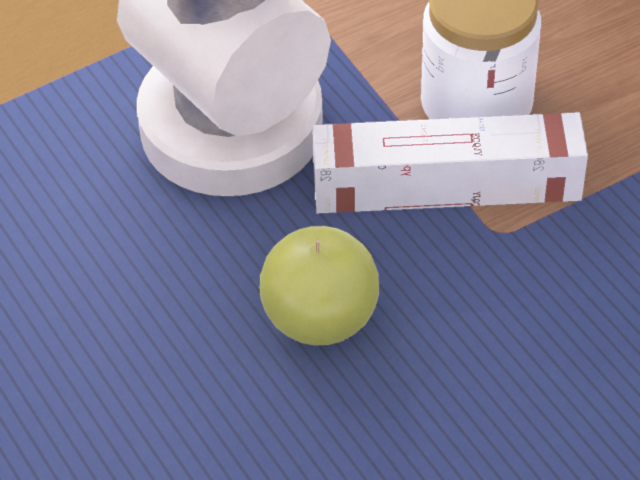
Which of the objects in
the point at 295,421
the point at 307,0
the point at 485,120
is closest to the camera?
the point at 295,421

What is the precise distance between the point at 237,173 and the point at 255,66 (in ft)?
0.299

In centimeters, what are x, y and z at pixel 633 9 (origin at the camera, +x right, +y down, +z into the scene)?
(23.4, -17.2, 137.4)

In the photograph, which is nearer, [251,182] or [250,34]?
[250,34]

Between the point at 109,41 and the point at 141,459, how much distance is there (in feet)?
2.707

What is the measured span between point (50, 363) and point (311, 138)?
24.0cm

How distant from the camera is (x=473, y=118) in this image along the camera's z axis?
4.080 feet

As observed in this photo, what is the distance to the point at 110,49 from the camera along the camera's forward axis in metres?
1.891

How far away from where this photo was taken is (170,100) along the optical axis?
4.194 ft

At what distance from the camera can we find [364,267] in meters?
1.152

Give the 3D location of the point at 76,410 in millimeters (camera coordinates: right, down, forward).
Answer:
(-154, 108, 1161)

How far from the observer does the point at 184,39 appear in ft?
3.891

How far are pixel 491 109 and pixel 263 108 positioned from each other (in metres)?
0.161

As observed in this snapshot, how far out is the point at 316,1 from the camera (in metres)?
1.386

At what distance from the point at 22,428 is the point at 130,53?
1.082 feet

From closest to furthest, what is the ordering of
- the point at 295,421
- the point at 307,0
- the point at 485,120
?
the point at 295,421
the point at 485,120
the point at 307,0

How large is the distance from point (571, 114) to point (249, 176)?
0.728 feet

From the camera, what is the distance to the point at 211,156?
49.02 inches

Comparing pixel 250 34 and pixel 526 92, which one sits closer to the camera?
pixel 250 34

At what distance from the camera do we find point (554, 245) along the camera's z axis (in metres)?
1.236

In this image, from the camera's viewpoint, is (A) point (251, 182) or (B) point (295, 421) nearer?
(B) point (295, 421)

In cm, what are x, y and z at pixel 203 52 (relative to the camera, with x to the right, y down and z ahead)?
(-7.4, -12.0, 117.6)

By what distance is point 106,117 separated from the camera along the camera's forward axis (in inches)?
51.85
